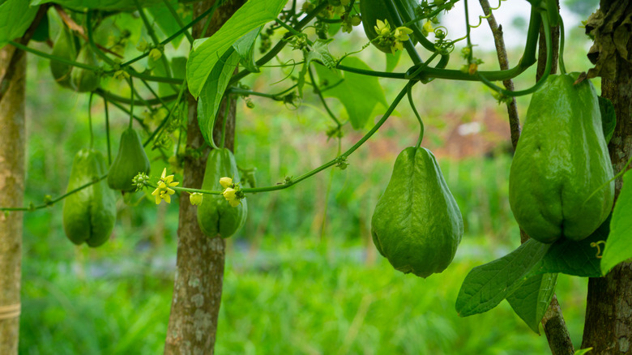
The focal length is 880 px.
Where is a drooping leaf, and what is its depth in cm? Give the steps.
Pixel: (215, 91)
Edges: (202, 134), (230, 47)
Size in the image = sqrt((230 - 202)^2 + (134 - 47)^2) = 91 px
Real size ≈ 9.6 cm
Depth = focal length * real size / size in the image = 880 * 9.6 / 91 = 92.8 cm
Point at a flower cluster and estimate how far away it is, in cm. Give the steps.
Pixel: (391, 36)
Edges: (374, 27), (406, 40)
Size in the image = sqrt((406 - 374)^2 + (40 - 27)^2) = 35 px
Real size ≈ 3.5 cm
Depth = focal length * real size / size in the image = 880 * 3.5 / 35 = 88.0 cm
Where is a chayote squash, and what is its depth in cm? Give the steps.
Pixel: (561, 164)
Edges: (557, 238), (567, 74)
Size in the image = sqrt((567 - 557)^2 + (238 - 74)^2) = 164 px
Real size ≈ 14.7 cm
Depth = focal length * real size / size in the image = 880 * 14.7 / 164 = 78.9 cm
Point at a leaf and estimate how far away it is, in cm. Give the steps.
Pixel: (497, 279)
Edges: (456, 310), (549, 244)
Size in the image = sqrt((549 - 456)^2 + (310 - 244)^2) = 114 px
Real size ≈ 11.5 cm
Depth = focal length * real size / size in the image = 880 * 11.5 / 114 = 88.8 cm
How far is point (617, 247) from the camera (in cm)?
73.2
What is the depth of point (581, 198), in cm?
77.4
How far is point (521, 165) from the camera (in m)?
0.804
